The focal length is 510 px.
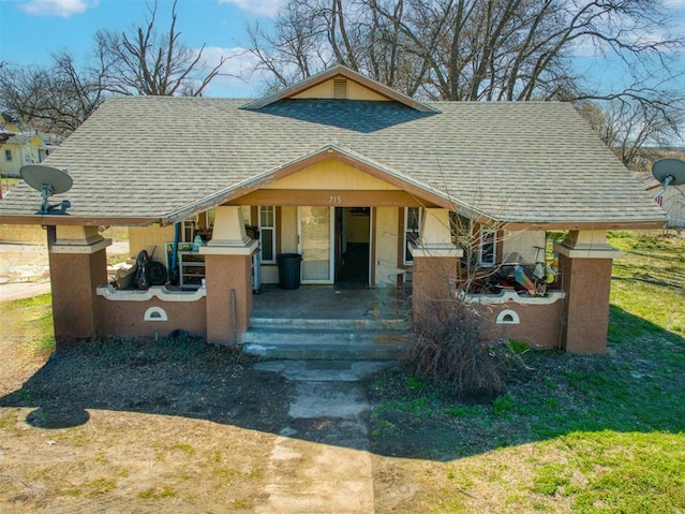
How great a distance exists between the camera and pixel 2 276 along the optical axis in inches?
665

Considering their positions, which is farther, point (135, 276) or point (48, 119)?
point (48, 119)

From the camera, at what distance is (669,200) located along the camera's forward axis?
3045 cm

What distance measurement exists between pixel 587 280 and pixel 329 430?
558cm

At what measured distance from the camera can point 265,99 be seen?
13432 millimetres

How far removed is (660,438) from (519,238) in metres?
6.64

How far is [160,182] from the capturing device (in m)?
9.95

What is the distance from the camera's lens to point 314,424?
7.02 m

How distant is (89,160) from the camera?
35.2 feet

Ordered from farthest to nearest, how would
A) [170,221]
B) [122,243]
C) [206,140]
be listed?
1. [122,243]
2. [206,140]
3. [170,221]

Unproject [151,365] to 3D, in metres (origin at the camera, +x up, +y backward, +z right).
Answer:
(-1.87, -8.88, -3.30)

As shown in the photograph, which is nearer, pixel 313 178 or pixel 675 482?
pixel 675 482

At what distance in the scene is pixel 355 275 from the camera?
1373cm

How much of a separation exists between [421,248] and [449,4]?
19.4 meters

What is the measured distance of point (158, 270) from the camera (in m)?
12.3

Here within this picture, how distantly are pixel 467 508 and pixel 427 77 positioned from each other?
2460cm

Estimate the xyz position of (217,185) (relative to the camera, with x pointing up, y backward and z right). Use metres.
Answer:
(1.37, -9.78, -2.39)

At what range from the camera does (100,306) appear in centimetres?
986

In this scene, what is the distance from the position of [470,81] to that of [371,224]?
16233 millimetres

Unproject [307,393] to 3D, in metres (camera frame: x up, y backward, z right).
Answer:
(-2.12, -8.00, -0.55)

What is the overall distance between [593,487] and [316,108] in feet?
34.7

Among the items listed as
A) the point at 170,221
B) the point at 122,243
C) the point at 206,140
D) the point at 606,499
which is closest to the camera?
the point at 606,499

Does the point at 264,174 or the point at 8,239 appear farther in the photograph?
the point at 8,239
